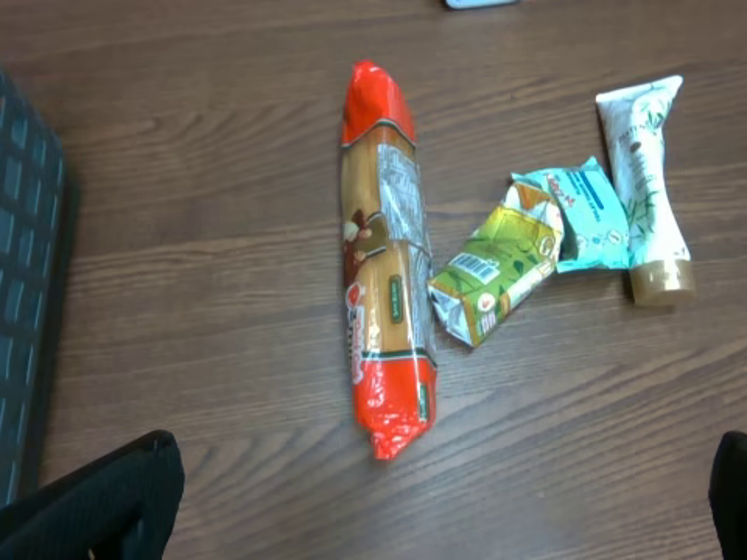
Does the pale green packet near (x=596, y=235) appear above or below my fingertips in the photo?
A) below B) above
B
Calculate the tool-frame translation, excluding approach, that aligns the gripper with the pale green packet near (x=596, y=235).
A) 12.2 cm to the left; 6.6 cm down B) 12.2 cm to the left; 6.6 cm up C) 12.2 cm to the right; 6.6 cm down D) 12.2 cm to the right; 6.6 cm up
C
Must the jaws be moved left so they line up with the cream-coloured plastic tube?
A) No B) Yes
A
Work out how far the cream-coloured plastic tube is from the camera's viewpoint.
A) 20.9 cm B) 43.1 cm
B
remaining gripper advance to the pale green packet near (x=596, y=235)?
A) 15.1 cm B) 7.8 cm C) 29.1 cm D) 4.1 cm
C
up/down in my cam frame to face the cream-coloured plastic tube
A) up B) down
A
